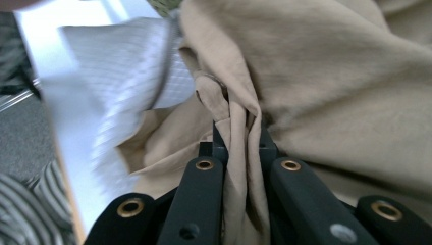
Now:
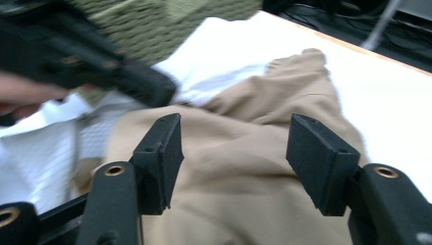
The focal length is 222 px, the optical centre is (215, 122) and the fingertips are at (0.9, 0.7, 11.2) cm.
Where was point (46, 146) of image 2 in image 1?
[127, 52]
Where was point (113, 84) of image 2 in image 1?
out of view
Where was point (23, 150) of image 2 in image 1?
[93, 51]
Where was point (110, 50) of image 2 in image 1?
out of view
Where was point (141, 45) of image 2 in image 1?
out of view
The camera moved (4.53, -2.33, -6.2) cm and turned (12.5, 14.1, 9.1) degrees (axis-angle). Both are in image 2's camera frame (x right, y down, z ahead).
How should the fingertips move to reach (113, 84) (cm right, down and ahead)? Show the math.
Match in image 1: out of view, so can't triangulate
Estimated depth: about 14.3 cm
Right of the camera = (x - centre x) * depth / focal length = (113 - 215) * 14.3 / 222 = -6.6 cm
Down from the camera = (y - centre y) * depth / focal length = (84 - 122) * 14.3 / 222 = -2.4 cm
Offset = (right, down, depth) - fingertips = (-6.6, -2.4, 14.3) - (0.9, 0.7, 11.2) = (-7.5, -3.1, 3.1) cm
Between the fingers? no
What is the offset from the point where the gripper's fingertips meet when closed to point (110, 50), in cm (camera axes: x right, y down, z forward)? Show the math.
Match in image 1: out of view, so can't triangulate
Estimated depth: about 14.3 cm
Right of the camera = (x - centre x) * depth / focal length = (110 - 215) * 14.3 / 222 = -6.8 cm
Down from the camera = (y - centre y) * depth / focal length = (50 - 122) * 14.3 / 222 = -4.6 cm
Offset = (right, down, depth) - fingertips = (-6.8, -4.6, 14.3) - (0.9, 0.7, 11.2) = (-7.7, -5.3, 3.1) cm
Between the fingers? no
